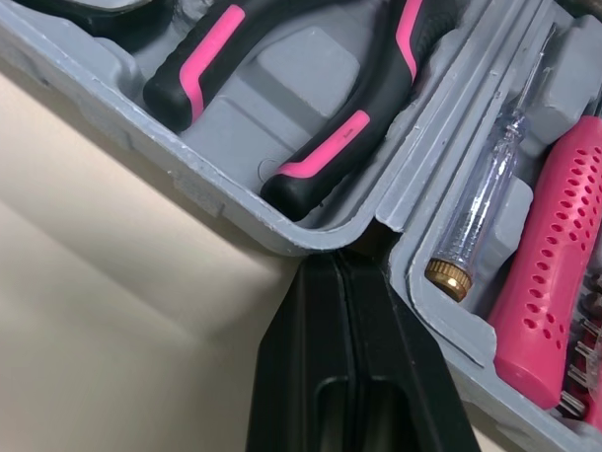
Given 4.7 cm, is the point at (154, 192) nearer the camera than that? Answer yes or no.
no

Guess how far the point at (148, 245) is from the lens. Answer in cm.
approx. 9 cm

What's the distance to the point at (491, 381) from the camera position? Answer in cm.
approx. 8 cm

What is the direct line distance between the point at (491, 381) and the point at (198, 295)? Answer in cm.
approx. 6 cm

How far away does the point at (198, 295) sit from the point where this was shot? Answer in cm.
approx. 9 cm

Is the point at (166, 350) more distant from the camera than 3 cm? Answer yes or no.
yes

